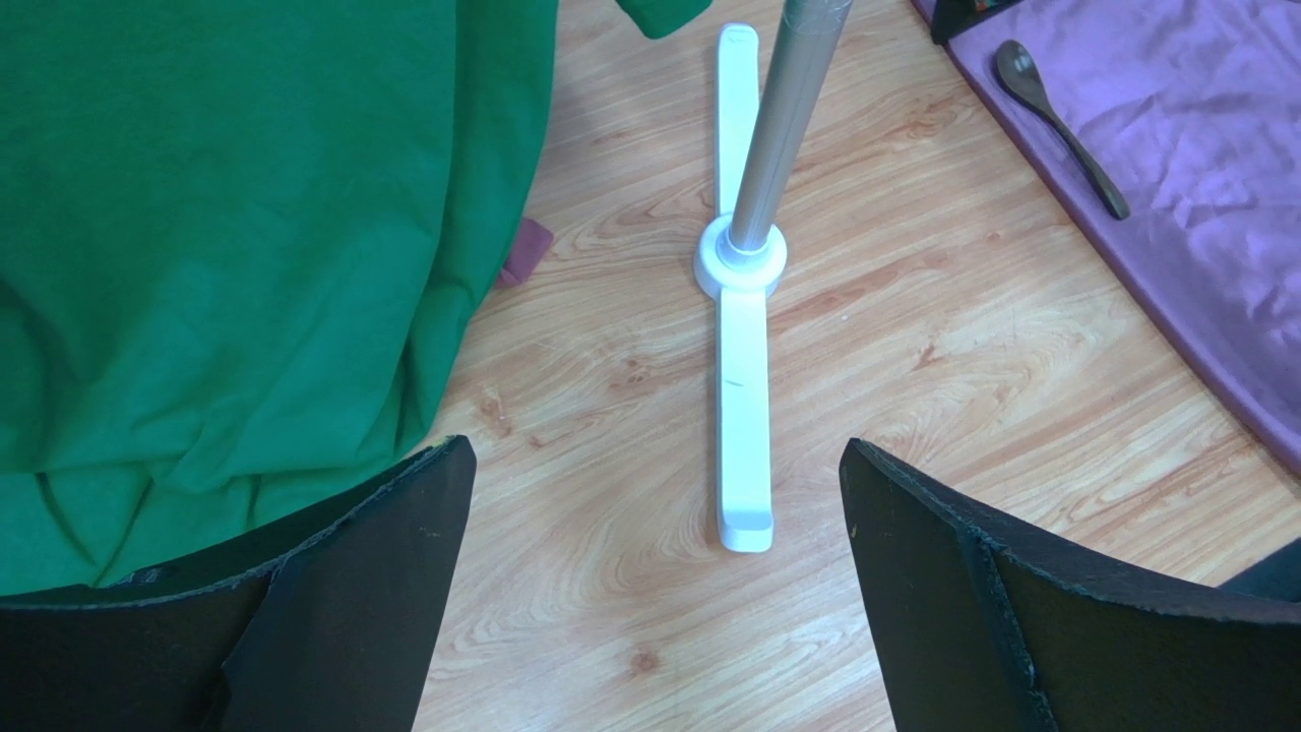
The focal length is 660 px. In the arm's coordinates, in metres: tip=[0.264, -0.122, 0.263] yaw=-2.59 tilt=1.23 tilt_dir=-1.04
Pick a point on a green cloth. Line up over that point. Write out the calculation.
Green cloth: at (268, 154)
Going straight down, the gripper lands at: (640, 553)
Gap right in the picture: about -0.159 m
Gap up in the picture: about 0.142 m
Picture right, in the arm's axes = (cos(yaw), sin(yaw)) = (cos(-2.59), sin(-2.59)) = (-0.852, -0.524)
Picture up, in the arm's axes = (-sin(yaw), cos(yaw)) = (0.524, -0.852)
Move = gap right * picture right + gap up * picture up = -0.159 * (-0.852, -0.524) + 0.142 * (0.524, -0.852) = (0.210, -0.038) m
Target = tip + move = (0.264, -0.122) + (0.210, -0.038) = (0.474, -0.160) m
Length of the move = sqrt(0.210^2 + (-0.038)^2) = 0.213 m
Lined up before moving (within 0.02 m)? 0.213 >= 0.02, so no
